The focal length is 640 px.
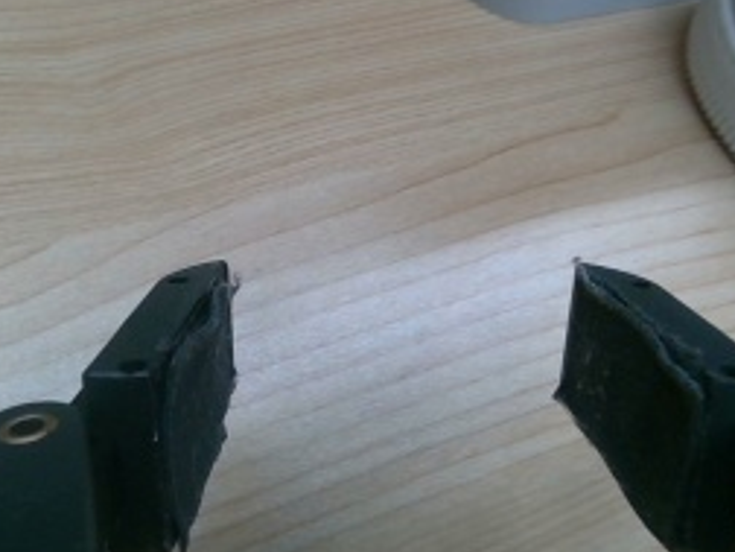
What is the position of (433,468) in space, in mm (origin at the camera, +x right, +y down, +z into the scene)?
(13, 38, 126)

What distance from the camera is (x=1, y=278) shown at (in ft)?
0.436

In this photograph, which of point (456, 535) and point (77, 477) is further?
point (456, 535)

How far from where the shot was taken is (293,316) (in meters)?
0.139

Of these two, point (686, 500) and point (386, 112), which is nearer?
point (686, 500)

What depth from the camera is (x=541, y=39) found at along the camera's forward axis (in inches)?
7.93

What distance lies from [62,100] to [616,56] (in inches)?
6.48

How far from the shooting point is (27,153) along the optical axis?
0.151 m

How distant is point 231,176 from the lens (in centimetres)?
15.6

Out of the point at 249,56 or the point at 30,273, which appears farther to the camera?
the point at 249,56

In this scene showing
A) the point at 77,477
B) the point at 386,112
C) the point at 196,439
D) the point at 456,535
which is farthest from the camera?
the point at 386,112

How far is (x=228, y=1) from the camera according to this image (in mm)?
190

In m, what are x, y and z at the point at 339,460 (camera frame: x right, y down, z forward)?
(-0.006, 0.036, 0.124)

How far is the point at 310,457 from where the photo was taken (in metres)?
0.124

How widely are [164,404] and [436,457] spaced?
7.2cm

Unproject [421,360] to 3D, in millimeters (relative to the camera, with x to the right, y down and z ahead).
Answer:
(11, 18, 138)

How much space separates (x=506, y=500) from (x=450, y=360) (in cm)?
3.1

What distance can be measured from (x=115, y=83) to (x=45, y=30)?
0.096 ft

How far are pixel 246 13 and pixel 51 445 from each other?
158 millimetres

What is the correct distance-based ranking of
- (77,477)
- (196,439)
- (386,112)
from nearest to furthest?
(77,477)
(196,439)
(386,112)

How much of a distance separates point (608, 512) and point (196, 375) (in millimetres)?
90

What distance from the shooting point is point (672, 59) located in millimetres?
205

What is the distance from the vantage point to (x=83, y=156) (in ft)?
0.500
